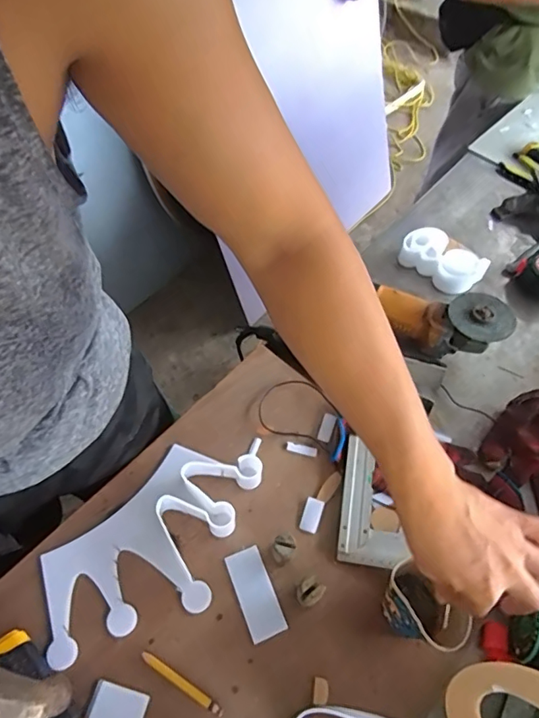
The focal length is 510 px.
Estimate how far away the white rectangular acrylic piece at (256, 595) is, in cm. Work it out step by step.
Edges: (238, 551), (271, 638)
Actual span: about 10.3 cm
Span in pixels = sqrt((271 - 238)^2 + (638 - 551)^2) = 93 px
Distance = focal length * actual span / span in pixels = 510 * 10.3 / 93 = 56.5 cm
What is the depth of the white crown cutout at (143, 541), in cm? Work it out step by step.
Edges: (48, 646), (263, 466)
Actual span: about 31.4 cm
Span in pixels = sqrt((263 - 48)^2 + (646 - 466)^2) = 280 px
Distance = focal length * actual span / span in pixels = 510 * 31.4 / 280 = 57.2 cm
